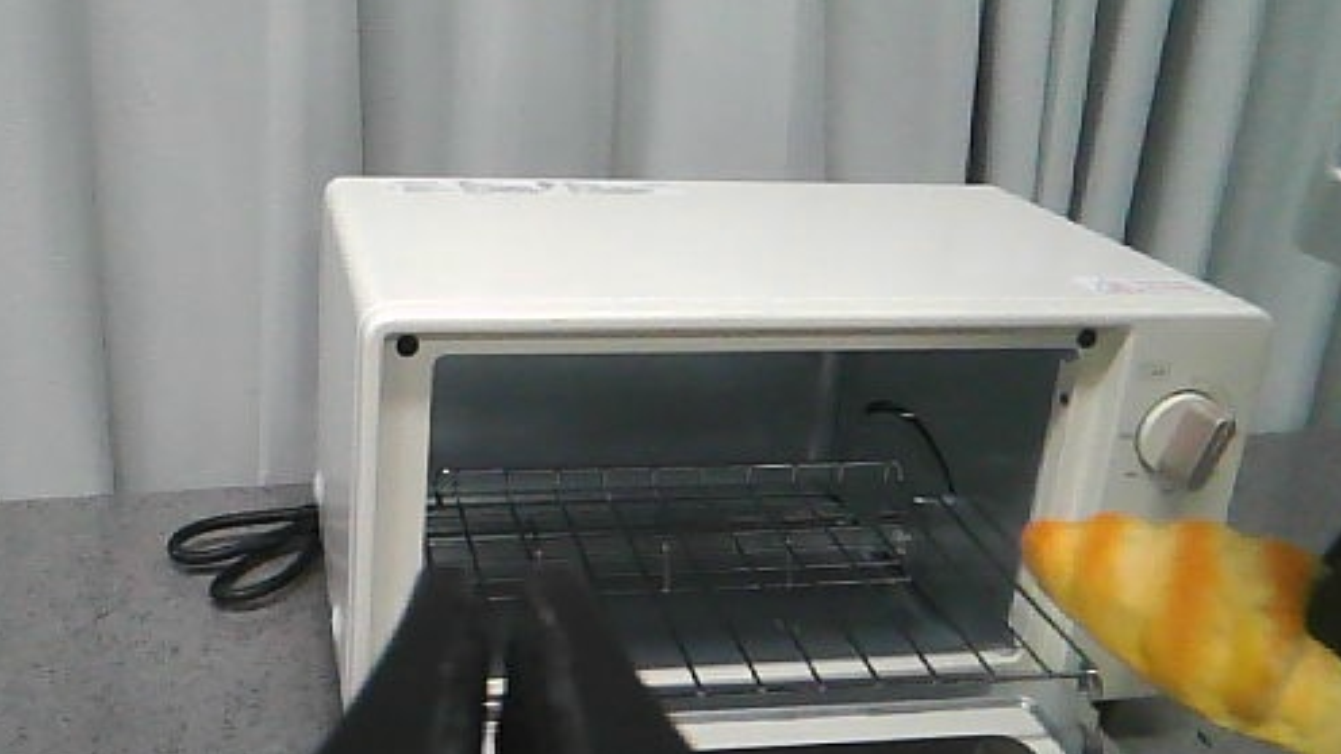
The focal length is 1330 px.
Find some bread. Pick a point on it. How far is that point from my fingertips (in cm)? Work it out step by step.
Where the fingertips would meet: pixel (499, 662), depth ≈ 11.6 cm
Bread: pixel (1196, 606), depth ≈ 37.1 cm
Forward = object depth - fingertip depth = 37.1 - 11.6 = 25.5 cm
Right of the fingertips ≈ 19.1 cm
Down from the fingertips ≈ 5.6 cm
Distance = √(forward² + right² + down²) = √(25.5² + 19.1² + 5.6²) = 32.3 cm
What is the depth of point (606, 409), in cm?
70.3
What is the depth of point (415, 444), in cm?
47.9
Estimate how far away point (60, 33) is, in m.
0.667
